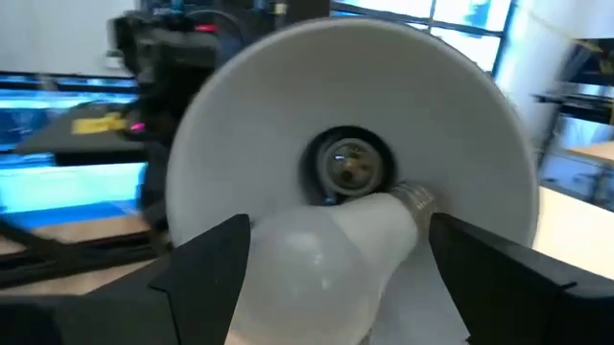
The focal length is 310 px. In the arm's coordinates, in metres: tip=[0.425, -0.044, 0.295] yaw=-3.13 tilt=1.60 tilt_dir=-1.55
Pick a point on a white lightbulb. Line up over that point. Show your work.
White lightbulb: at (317, 259)
Going straight down, the gripper lands: below the picture
Offset right in the picture ~ -0.008 m
Offset up in the picture ~ -0.003 m
Picture right, in the arm's axes = (cos(yaw), sin(yaw)) = (cos(-3.13), sin(-3.13)) = (-1.000, -0.012)
Picture up, in the arm's axes = (-sin(yaw), cos(yaw)) = (0.012, -1.000)
Move = offset right * picture right + offset up * picture up = -0.008 * (-1.000, -0.012) + (-0.003) * (0.012, -1.000) = (0.008, 0.003) m
Goal = tip + move = (0.425, -0.044) + (0.008, 0.003) = (0.433, -0.041) m
Length of the move = sqrt(0.008**2 + 0.003**2) = 0.009 m
Lined up to begin with (within 0.02 m)? 0.009 < 0.02, so yes
